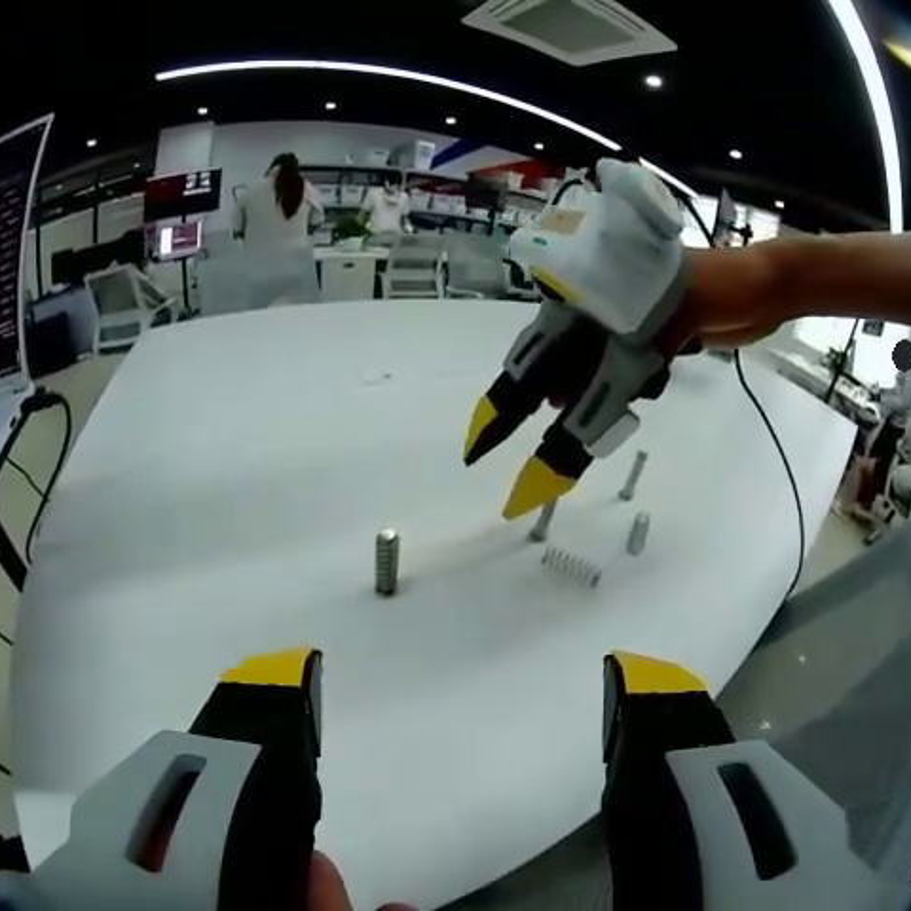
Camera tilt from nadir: 58°
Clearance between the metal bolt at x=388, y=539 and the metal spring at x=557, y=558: 12.5 centimeters
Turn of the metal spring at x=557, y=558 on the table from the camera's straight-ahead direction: 62°
